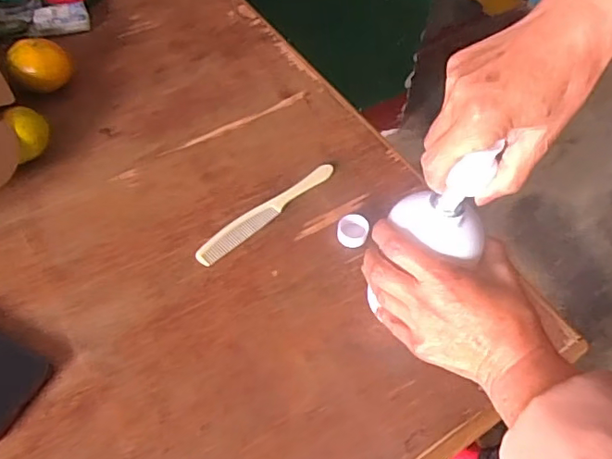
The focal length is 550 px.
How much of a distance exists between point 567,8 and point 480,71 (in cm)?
5.7

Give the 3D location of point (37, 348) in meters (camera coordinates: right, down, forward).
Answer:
(-0.232, 0.103, 0.474)

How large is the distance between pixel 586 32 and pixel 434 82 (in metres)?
1.508

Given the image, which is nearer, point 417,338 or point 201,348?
point 417,338

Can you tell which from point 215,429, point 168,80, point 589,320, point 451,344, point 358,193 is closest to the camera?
point 451,344

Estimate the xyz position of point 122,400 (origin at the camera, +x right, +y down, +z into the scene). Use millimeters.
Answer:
(-152, 141, 454)

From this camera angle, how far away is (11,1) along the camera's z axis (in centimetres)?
71.8

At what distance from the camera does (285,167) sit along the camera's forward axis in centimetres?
60.2

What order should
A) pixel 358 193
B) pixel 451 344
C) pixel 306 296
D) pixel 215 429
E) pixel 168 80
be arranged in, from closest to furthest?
pixel 451 344 → pixel 215 429 → pixel 306 296 → pixel 358 193 → pixel 168 80

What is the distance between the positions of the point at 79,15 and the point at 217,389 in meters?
0.539

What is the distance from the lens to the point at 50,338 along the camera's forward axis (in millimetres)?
481

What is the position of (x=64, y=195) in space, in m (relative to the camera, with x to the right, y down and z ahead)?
(-0.251, -0.035, 0.571)

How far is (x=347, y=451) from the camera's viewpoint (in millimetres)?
439

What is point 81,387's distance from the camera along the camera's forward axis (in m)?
0.457

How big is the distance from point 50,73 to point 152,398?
398 millimetres

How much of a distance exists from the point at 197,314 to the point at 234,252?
72mm

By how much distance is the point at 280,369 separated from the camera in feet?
1.557

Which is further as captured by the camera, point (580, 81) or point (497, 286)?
point (497, 286)

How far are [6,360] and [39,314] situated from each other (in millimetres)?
50

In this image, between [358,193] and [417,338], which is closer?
[417,338]

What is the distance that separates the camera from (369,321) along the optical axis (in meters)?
0.503

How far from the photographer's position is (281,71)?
0.697 m

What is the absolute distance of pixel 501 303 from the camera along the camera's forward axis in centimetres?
37.5
